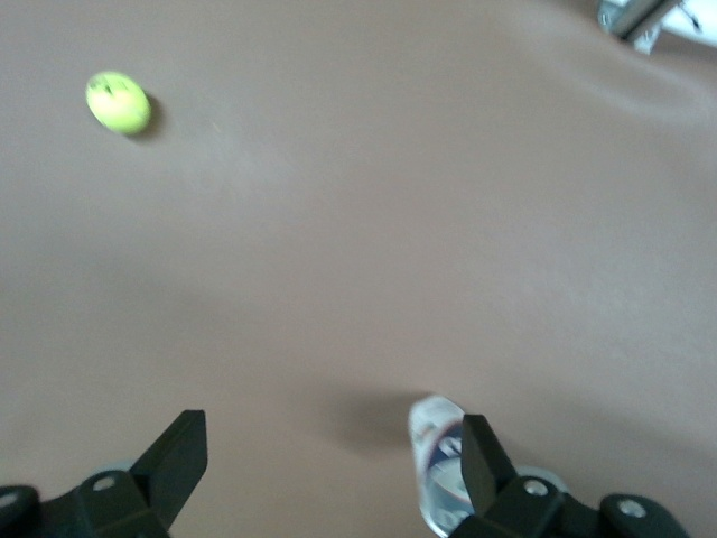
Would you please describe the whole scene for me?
The photo looks down on a plain, greyish-beige surface with a yellow-green, ball-like object at the upper left and a shiny, pale container with a blue marking near the bottom. Two black gripper fingers reach in from the bottom edge, one of them partly covering the container. Part of a metallic object shows at the top right corner.
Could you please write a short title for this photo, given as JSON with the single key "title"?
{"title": "Gripper's view of a plain surface with a few objects"}
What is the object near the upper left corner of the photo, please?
A round, yellow-green ball-like object
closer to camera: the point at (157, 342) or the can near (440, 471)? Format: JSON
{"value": "can near (440, 471)"}
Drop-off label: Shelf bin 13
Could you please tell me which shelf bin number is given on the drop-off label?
The drop-off label gives shelf bin 13.
